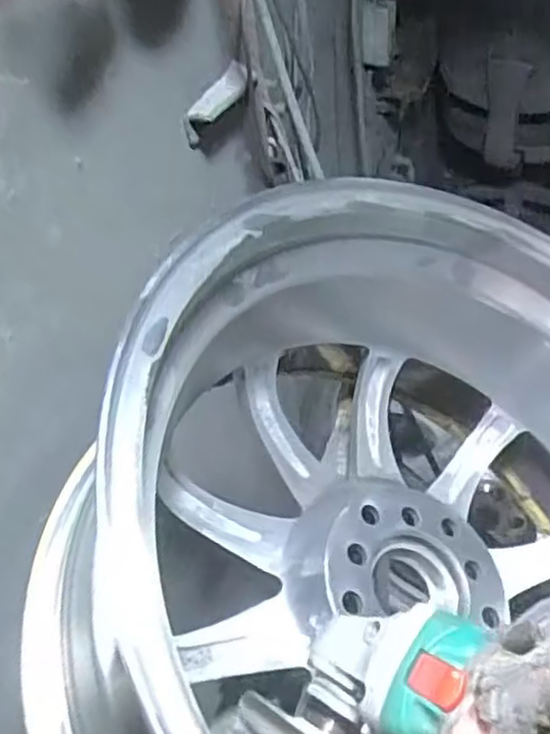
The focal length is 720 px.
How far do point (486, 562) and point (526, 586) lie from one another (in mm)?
73

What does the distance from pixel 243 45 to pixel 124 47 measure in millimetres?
185

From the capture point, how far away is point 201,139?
70.7cm

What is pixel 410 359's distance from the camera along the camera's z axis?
1.940 ft

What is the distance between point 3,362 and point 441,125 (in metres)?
1.35

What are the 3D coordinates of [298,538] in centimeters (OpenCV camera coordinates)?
(1.7, 11.7, 49.5)

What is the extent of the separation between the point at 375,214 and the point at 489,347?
162mm

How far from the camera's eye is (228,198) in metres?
0.78

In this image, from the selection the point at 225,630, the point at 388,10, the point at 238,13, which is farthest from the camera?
the point at 388,10

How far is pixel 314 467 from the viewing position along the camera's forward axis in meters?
0.54

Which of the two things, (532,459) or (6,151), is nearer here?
(6,151)

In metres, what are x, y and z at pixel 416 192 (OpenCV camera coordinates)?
(0.099, -0.122, 0.497)

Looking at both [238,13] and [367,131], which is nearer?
[238,13]

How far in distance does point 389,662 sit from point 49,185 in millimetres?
402

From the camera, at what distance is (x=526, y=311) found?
54.4 cm

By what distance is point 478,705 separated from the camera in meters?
0.32

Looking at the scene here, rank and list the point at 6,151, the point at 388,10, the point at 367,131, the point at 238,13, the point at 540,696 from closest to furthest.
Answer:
the point at 540,696, the point at 6,151, the point at 238,13, the point at 388,10, the point at 367,131

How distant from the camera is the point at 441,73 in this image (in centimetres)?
152.5

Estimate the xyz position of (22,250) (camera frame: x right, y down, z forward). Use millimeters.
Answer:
(-182, -84, 527)

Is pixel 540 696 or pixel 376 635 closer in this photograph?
pixel 540 696

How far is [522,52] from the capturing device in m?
1.53

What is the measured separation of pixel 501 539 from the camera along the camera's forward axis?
106.9 centimetres

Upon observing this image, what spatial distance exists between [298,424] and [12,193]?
3.154 ft
